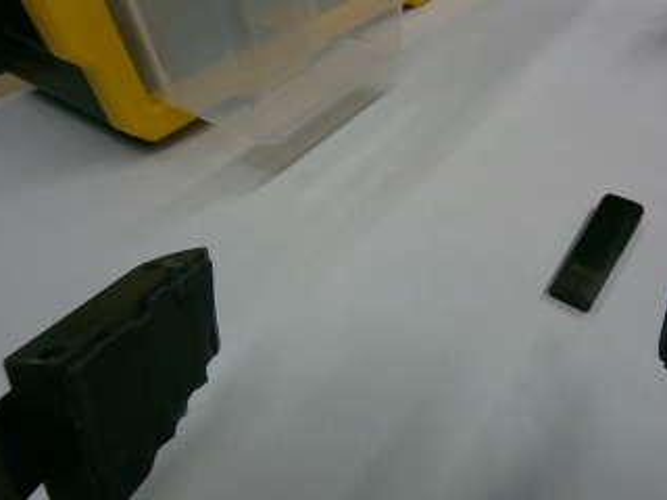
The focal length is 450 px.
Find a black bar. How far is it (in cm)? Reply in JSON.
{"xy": [597, 253], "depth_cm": 17.9}
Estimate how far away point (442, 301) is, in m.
0.173
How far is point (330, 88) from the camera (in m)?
0.229
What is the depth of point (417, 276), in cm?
18.1
